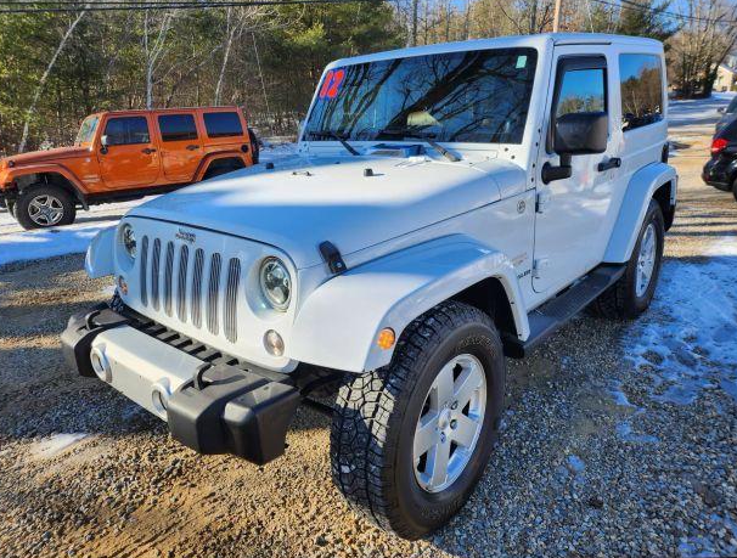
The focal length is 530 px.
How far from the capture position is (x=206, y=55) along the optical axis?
20568 millimetres

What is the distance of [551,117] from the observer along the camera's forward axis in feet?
9.65

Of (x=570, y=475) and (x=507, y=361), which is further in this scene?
(x=507, y=361)

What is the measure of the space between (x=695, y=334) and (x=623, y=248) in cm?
91

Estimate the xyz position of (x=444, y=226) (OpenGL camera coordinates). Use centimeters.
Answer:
(34, 23, -239)

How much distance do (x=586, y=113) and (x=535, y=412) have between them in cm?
167

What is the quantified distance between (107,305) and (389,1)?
79.2ft

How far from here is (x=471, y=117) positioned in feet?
9.91

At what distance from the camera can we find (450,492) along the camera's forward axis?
226cm

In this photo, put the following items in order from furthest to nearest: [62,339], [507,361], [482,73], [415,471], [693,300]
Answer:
[693,300], [507,361], [482,73], [62,339], [415,471]

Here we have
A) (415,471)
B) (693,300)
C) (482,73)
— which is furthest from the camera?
(693,300)

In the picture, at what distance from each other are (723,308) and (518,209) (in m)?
2.79

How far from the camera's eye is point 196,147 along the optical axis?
1079 cm

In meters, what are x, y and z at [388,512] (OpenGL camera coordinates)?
(0.07, -0.87, -1.99)

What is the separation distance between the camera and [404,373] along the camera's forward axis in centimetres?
194

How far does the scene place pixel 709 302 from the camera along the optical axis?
4624 millimetres

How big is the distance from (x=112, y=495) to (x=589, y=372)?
2902 mm

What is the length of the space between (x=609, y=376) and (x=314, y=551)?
2280 millimetres

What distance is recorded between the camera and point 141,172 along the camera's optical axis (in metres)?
10.2

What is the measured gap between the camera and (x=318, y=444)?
2.89m

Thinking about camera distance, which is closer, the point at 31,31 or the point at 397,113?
the point at 397,113

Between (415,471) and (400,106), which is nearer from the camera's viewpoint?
(415,471)

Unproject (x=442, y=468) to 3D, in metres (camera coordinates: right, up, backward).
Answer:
(0.31, -0.79, -2.23)
